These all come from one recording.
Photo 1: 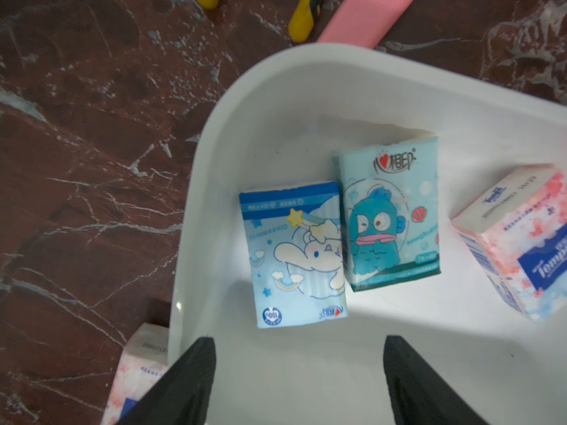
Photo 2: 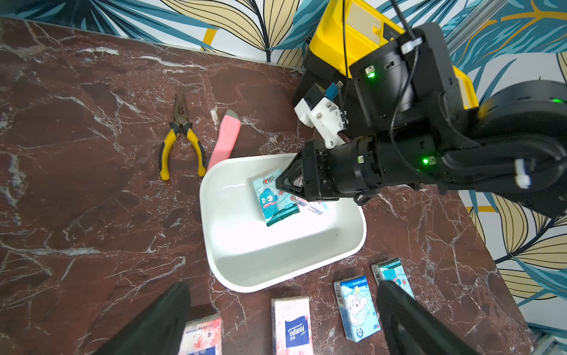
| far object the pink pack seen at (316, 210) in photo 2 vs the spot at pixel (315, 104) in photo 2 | the pink pack seen at (316, 210) in photo 2 |
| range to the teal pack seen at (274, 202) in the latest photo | 31.5 cm |
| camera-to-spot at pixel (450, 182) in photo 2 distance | 15.7 cm |
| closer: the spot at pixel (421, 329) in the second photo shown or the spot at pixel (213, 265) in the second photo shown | the spot at pixel (421, 329) in the second photo shown |
